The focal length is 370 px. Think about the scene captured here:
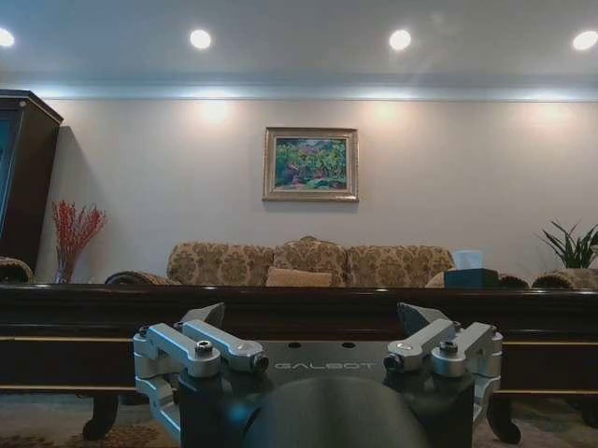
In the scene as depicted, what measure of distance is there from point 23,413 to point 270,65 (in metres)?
2.949

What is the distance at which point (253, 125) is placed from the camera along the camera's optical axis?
10.706 feet

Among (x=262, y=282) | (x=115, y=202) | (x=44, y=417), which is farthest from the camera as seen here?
(x=115, y=202)

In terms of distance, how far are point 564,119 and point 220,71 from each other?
3133 millimetres

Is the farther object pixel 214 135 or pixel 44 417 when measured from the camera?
pixel 214 135

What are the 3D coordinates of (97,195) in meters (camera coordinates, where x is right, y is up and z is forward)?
(-1.682, 0.261, 3.105)

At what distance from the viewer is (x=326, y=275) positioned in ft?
8.476

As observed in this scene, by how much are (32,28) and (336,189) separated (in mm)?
2707

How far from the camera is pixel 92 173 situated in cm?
315.4

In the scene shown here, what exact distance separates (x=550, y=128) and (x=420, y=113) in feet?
3.825

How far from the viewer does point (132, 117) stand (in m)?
3.287

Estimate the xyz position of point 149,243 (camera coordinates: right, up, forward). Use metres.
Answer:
(-1.196, -0.141, 3.000)

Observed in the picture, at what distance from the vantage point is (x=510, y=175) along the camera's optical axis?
313.3cm

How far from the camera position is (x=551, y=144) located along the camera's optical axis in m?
3.203

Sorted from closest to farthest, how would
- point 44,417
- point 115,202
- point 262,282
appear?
point 44,417 < point 262,282 < point 115,202

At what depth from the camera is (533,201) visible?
307.2 centimetres

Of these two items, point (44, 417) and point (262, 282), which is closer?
point (44, 417)

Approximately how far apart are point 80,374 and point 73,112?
331.3cm

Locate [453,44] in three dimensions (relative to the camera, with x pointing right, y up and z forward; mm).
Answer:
(1289, 1478, 2945)

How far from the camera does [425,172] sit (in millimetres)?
3143

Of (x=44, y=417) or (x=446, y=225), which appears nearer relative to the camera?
(x=44, y=417)

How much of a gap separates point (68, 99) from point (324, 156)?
2408mm

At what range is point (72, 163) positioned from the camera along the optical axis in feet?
10.419
